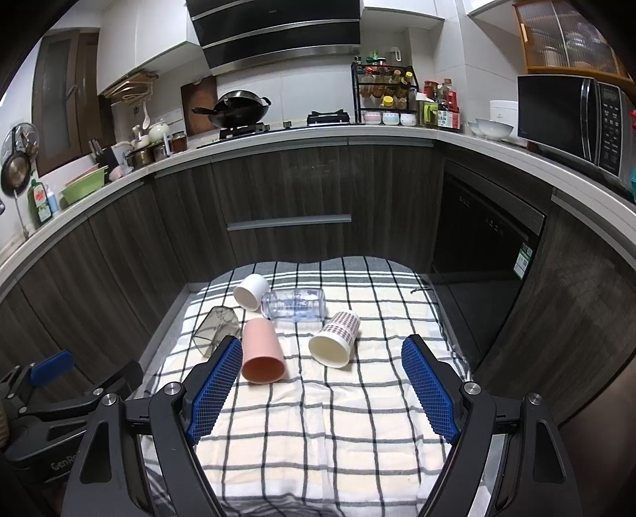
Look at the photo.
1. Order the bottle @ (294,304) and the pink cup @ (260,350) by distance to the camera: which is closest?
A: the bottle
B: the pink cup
B
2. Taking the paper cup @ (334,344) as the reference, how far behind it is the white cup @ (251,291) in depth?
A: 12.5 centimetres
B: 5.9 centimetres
A
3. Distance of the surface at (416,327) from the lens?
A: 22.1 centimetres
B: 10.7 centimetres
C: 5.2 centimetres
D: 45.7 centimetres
D
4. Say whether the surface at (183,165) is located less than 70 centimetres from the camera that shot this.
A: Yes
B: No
B
